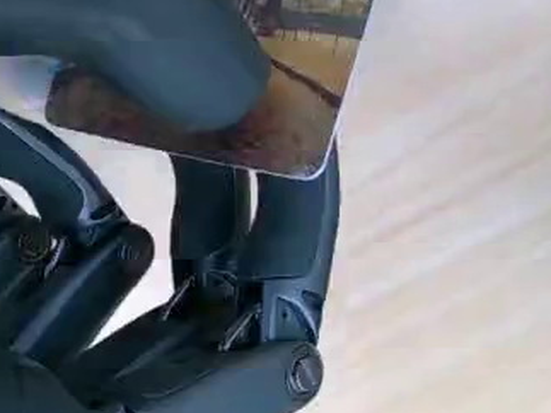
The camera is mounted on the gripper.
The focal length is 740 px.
How much distance separates the camera from point (29,74)?
~20 cm
What's the distance between point (29,74) and point (389,133)?
~10 cm
Say the depth of point (524,127).
~23 cm
How far do you reckon point (541,127) is from point (546,93)?
~1 cm
From this vantage point, how far off is point (352,147)?
~22 cm
Point (546,93) — depth?
~22 cm
Determine whether point (400,171) is located at a distance greater than 60 cm from the camera.
No
